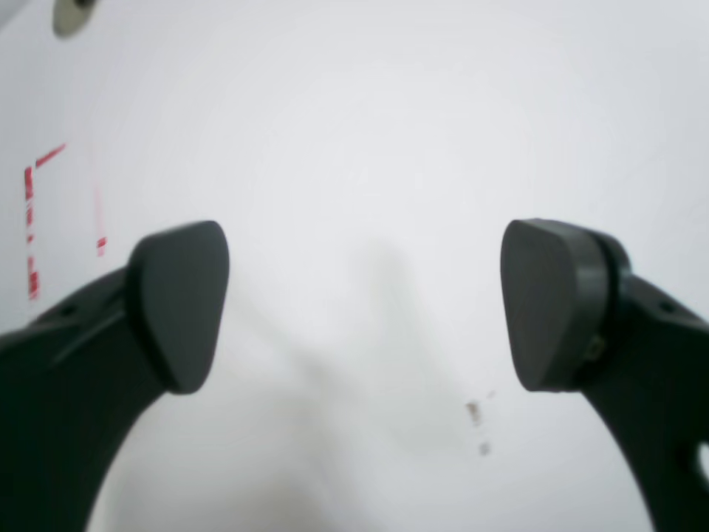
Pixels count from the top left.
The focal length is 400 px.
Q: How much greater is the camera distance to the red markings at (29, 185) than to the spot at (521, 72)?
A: 19.0 cm
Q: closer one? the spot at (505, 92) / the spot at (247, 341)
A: The spot at (505, 92)
